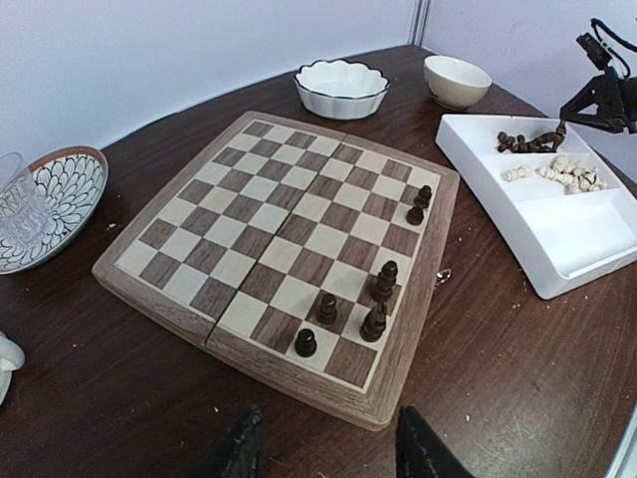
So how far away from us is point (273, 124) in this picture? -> ~39.7 cm
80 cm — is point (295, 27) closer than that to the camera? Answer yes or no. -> yes
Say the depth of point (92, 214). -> ~30.4 cm
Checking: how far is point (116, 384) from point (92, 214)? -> ~18.9 cm
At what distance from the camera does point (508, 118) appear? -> ~43.2 cm
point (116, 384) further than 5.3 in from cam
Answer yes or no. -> yes
